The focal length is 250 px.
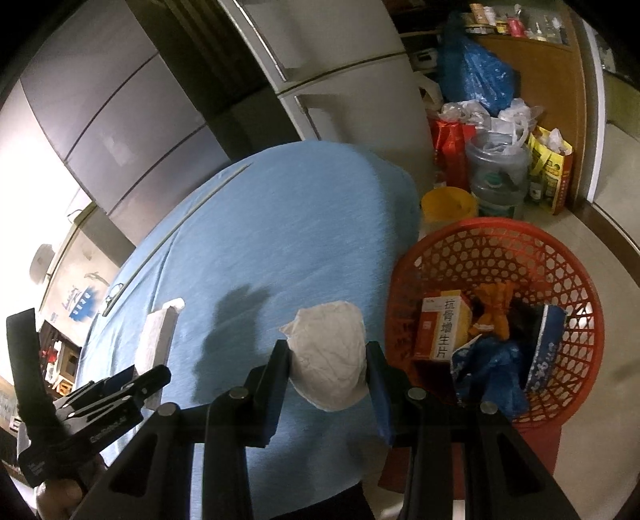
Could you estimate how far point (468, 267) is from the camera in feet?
0.916

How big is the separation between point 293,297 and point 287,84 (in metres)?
0.778

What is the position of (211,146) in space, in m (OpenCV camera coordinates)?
(-0.376, -0.453, 0.673)

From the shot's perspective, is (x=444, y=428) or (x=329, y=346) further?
(x=329, y=346)

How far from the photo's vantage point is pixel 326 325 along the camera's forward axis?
0.107m

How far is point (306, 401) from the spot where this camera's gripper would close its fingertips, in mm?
54

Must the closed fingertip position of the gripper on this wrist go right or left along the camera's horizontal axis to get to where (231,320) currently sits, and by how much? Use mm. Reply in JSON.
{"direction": "left", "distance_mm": 95}

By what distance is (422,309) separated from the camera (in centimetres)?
26.9

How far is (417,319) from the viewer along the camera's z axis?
27.4 cm

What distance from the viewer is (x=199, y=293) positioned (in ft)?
0.962

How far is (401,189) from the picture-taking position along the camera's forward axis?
0.294 metres

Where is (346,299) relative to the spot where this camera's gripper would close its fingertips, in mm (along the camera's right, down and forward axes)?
(17, -23, 63)

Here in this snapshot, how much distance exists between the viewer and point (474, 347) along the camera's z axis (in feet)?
0.732

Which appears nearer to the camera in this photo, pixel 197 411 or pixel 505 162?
pixel 197 411

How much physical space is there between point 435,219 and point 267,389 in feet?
2.832

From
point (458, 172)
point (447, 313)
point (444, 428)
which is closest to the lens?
point (444, 428)

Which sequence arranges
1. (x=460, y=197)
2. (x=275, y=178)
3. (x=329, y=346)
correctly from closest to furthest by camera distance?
(x=329, y=346), (x=275, y=178), (x=460, y=197)

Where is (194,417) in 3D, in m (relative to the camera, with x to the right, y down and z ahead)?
(-0.044, 0.047, 0.066)

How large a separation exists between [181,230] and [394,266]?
1.616 feet

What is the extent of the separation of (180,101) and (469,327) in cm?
93.2

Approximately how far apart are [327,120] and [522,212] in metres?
0.853

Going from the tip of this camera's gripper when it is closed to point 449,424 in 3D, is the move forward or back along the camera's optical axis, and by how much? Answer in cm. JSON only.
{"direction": "back", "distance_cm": 6.6}

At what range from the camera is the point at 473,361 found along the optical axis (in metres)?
0.213

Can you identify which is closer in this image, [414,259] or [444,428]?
[444,428]

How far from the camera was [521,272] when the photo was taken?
0.242 m

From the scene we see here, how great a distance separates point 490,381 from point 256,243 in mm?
303

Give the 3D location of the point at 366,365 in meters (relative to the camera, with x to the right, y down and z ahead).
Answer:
(0.019, 0.037, 0.105)
